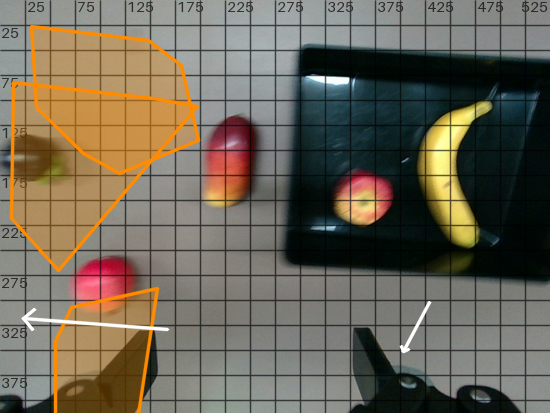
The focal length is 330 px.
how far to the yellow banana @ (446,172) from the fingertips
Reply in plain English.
Around 355 millimeters to the yellow banana @ (446,172).
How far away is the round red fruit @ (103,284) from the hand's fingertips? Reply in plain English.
376 millimeters in a straight line.
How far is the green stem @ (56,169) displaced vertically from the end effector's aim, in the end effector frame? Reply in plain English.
Go 93 millimeters up.
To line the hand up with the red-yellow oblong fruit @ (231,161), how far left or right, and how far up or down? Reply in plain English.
That's 48 millimeters to the left and 100 millimeters up.
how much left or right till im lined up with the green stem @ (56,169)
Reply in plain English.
Best guess: 297 millimeters to the left.
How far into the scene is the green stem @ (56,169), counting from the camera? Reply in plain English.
457 millimeters, roughly.
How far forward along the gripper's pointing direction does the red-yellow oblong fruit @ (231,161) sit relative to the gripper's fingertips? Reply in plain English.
Around 254 millimeters forward.
